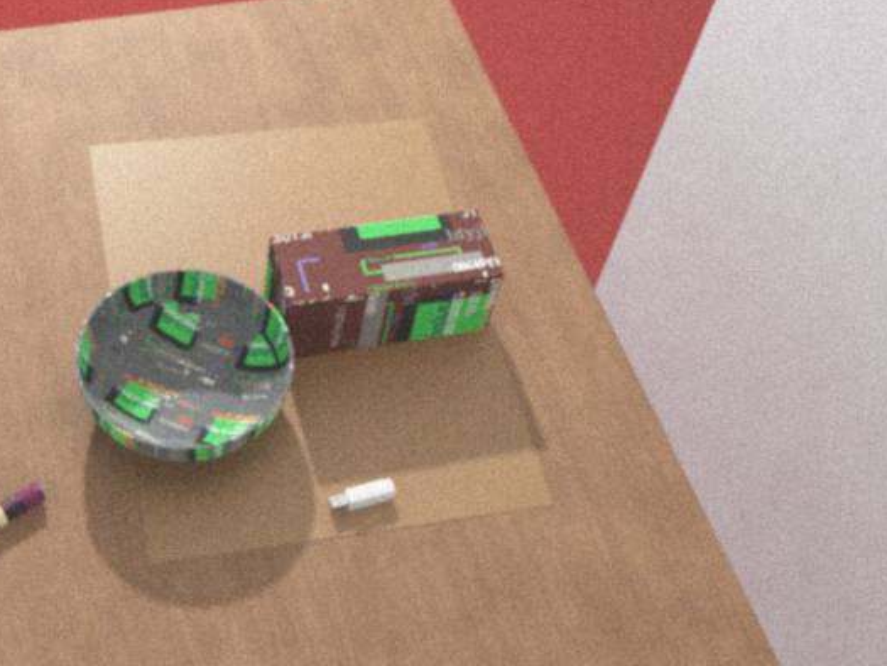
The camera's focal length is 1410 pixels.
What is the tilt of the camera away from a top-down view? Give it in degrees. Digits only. 37
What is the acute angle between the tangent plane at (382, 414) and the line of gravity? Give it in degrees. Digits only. 90
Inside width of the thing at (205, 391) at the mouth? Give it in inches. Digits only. 5.7
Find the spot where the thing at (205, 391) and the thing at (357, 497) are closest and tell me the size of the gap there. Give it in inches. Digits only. 2.5
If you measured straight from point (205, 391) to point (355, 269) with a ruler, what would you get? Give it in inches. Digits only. 5.4
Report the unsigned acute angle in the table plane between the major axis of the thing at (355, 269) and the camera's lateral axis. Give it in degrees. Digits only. 17
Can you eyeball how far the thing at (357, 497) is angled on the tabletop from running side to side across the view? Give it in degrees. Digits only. 22
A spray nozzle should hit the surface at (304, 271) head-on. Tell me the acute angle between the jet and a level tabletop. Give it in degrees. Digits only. 90
